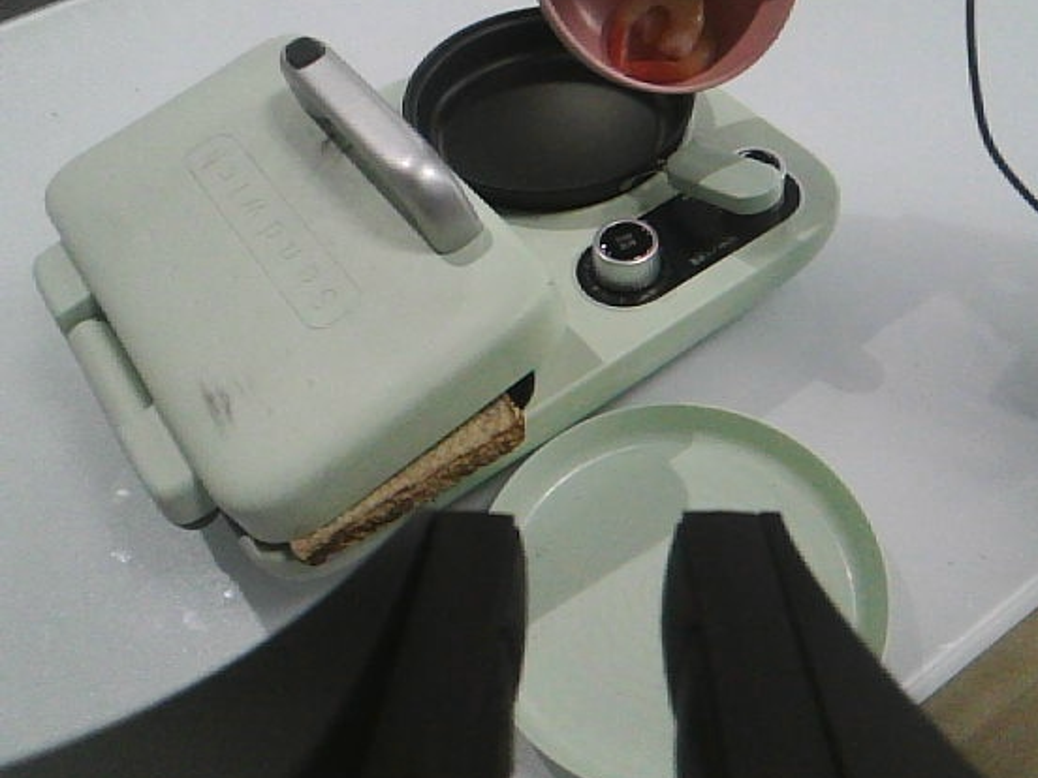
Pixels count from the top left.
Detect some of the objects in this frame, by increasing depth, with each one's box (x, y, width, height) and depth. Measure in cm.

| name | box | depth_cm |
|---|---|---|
| toasted bread slice | [290, 395, 235, 171] | 39.7 |
| light green sandwich maker | [34, 38, 803, 520] | 40.0 |
| black frying pan | [402, 8, 292, 204] | 55.0 |

